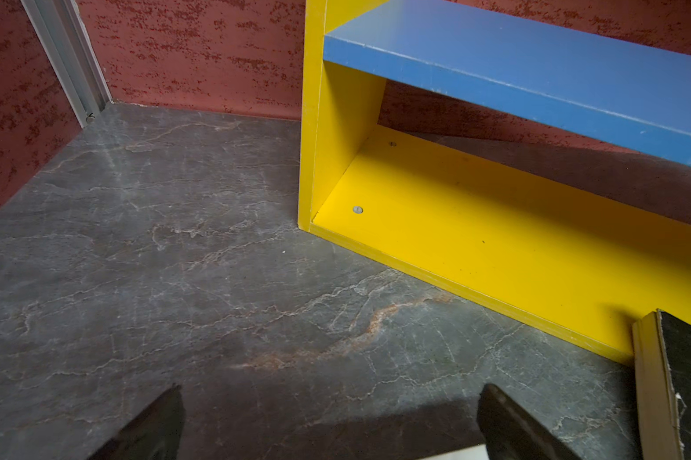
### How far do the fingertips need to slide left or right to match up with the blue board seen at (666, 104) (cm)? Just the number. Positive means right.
+17.0

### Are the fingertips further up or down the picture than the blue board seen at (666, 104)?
down

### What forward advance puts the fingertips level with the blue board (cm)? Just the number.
9.6

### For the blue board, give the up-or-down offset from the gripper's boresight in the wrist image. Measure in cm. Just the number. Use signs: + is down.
-7.5

